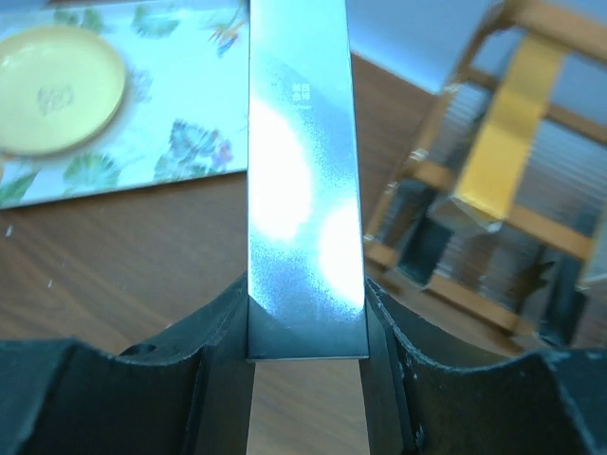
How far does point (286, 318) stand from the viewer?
0.114 metres

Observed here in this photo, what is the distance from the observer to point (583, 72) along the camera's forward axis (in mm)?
444

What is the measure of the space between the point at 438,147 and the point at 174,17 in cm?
46.6

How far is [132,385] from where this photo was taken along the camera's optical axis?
0.045m

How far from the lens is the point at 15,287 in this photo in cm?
42.6

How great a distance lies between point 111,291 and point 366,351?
1.342 feet

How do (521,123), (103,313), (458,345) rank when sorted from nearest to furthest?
1. (458,345)
2. (521,123)
3. (103,313)

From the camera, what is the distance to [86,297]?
0.428 m

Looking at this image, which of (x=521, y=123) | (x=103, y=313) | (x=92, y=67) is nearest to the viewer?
(x=521, y=123)

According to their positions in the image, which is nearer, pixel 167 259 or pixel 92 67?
pixel 167 259

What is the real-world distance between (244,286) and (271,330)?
0.058 ft

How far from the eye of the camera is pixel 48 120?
48.3 cm

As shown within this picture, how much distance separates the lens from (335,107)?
0.134 m

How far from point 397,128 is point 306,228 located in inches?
17.82

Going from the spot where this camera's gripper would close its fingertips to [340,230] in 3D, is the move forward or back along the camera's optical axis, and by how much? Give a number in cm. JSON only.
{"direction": "back", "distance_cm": 2.7}

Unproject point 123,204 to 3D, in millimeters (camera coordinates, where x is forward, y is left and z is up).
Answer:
(466, 235, 37)

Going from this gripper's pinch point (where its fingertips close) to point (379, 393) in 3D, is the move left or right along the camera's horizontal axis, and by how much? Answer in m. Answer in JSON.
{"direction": "right", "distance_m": 0.018}

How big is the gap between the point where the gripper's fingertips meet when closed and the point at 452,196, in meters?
0.168

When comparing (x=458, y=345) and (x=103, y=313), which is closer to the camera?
(x=458, y=345)

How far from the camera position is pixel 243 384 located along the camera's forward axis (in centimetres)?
10.3

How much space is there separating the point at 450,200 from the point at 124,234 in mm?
377

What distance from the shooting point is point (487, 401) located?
41mm

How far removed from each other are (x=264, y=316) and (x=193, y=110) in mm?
464

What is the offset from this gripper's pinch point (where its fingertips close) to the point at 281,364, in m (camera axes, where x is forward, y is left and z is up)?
(0.271, 0.032, -0.130)

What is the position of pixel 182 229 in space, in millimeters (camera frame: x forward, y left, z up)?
(461, 159, 4)

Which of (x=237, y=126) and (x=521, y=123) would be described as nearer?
(x=521, y=123)

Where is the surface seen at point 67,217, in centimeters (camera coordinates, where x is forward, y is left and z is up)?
(45.6, 30.0, 2.0)
